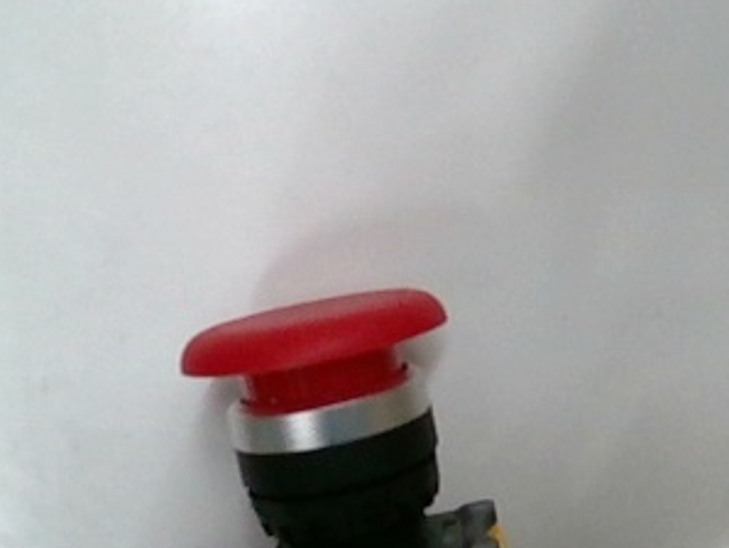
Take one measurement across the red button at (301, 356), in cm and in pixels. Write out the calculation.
Real size ≈ 3.3 cm
Edges: (221, 376), (442, 323)
Size in the image = √((442 - 221)² + (376 - 323)²) = 227 px
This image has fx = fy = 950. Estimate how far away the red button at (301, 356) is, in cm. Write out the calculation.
Depth = focal length · real size / size in the image = 950 · 3.3 / 227 = 13.8 cm
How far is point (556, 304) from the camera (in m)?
0.165
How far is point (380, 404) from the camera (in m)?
0.132
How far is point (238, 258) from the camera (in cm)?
15.7
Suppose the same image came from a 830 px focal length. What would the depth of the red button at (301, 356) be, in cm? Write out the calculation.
Depth = focal length · real size / size in the image = 830 · 3.3 / 227 = 12.1 cm
